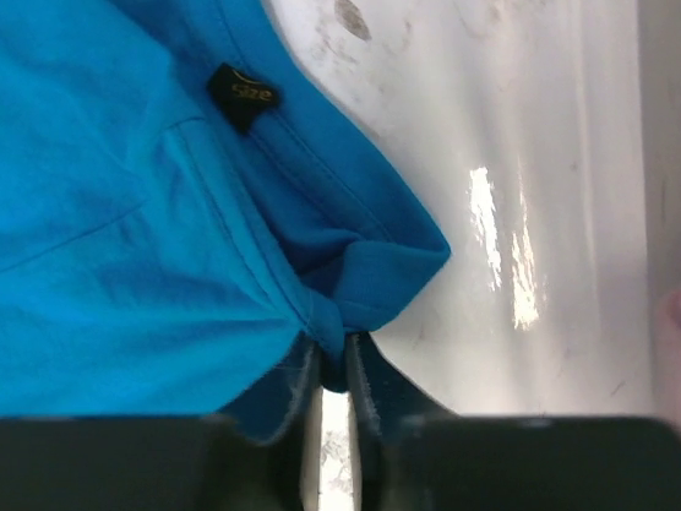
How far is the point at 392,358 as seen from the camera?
0.510 ft

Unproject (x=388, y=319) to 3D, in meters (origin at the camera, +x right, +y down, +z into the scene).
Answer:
(0.015, 0.020, 0.147)

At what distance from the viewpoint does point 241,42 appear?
0.134 meters

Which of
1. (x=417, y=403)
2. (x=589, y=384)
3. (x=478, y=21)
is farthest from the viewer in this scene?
(x=589, y=384)

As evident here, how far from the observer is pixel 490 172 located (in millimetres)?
136

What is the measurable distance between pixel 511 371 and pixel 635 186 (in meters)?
0.065

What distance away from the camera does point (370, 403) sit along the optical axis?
82mm

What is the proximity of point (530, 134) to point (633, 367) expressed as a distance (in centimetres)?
7.8

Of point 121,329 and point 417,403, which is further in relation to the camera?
point 121,329

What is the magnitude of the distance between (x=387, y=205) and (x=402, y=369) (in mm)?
55

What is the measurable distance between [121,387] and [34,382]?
0.034m

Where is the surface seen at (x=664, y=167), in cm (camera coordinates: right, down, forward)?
(8.8, -2.4, 12.9)

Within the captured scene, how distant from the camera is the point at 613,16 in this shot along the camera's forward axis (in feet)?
0.399

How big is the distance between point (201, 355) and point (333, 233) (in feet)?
0.198

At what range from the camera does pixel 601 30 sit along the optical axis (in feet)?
0.402

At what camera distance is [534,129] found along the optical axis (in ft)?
0.431

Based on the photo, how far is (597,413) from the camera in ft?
0.493

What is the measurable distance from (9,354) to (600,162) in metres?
0.204

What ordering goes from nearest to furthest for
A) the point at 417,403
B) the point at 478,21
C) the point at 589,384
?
1. the point at 417,403
2. the point at 478,21
3. the point at 589,384

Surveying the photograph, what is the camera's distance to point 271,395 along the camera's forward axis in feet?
0.286

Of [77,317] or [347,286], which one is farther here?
[77,317]

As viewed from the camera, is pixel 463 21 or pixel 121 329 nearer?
pixel 463 21

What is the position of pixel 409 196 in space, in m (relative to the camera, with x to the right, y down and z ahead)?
(0.020, -0.017, 0.138)
